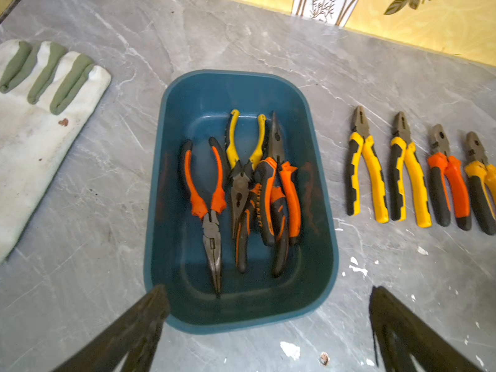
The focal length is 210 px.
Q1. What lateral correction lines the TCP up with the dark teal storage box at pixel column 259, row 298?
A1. Left 0.7 centimetres.

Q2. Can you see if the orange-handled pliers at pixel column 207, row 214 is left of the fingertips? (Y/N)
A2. Y.

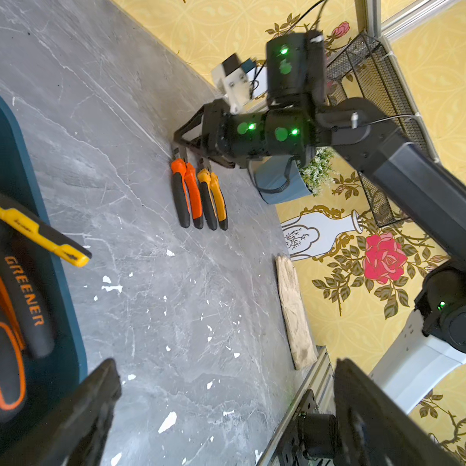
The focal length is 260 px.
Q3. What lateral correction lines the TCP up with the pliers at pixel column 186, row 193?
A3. Left 6.0 centimetres.

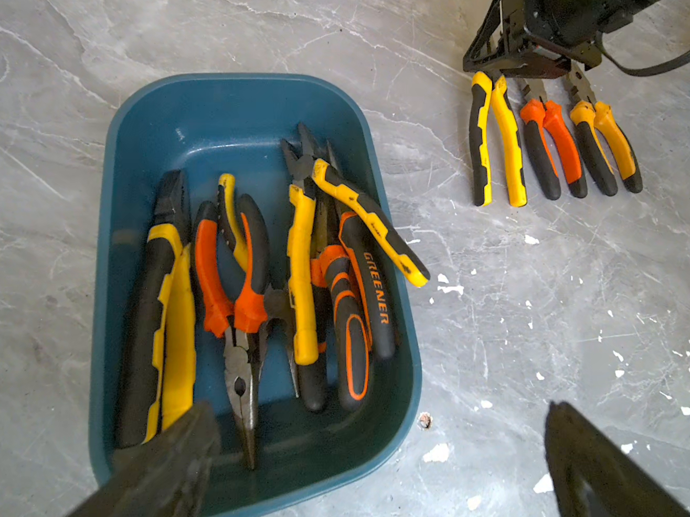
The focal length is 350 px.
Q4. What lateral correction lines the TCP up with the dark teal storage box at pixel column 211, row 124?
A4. Left 12.6 centimetres.

